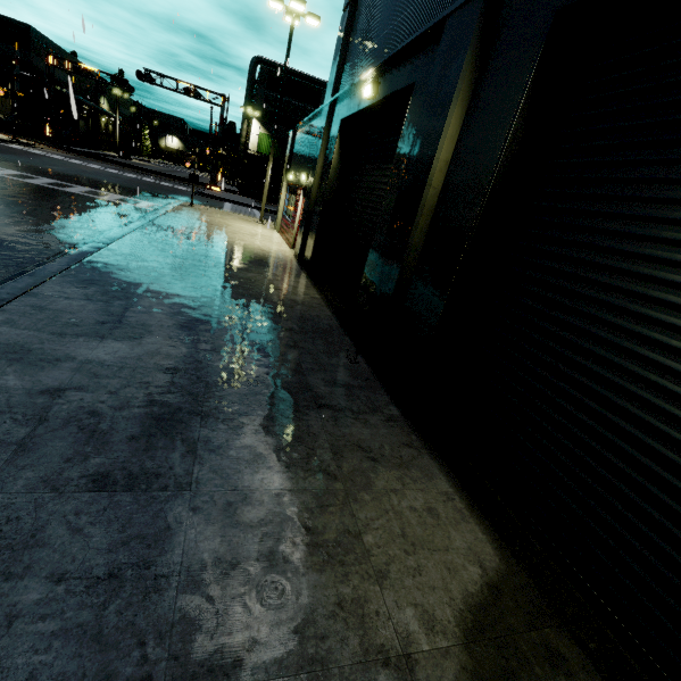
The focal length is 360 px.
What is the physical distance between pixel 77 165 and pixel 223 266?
2879cm

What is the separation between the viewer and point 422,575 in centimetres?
254

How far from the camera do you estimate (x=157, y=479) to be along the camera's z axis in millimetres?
2758

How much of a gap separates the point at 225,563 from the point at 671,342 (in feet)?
11.0

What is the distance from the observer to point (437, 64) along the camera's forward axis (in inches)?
202

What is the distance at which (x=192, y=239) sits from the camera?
11767mm

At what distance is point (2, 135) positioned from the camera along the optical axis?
34.7 m

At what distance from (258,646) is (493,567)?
1827 mm

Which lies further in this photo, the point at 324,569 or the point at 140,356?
the point at 140,356

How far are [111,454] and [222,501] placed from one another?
0.99m

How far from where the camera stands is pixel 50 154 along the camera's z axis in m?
32.6

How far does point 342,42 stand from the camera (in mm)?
10763

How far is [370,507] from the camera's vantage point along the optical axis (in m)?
3.01

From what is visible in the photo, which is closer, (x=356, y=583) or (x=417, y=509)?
(x=356, y=583)

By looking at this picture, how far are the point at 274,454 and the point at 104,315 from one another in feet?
11.5

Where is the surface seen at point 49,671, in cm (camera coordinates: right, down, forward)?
(-132, 150, 163)

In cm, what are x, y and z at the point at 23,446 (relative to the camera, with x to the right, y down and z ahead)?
(-238, 80, 274)

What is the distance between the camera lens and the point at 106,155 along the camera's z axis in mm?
55483

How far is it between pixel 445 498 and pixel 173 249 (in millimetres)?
9284

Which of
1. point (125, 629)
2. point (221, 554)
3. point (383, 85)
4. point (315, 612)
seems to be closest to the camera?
point (125, 629)

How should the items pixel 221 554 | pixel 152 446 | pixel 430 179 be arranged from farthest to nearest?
1. pixel 430 179
2. pixel 152 446
3. pixel 221 554

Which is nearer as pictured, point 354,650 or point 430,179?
point 354,650

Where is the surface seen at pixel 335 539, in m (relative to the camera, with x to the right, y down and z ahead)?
(-0.03, 1.47, 2.64)
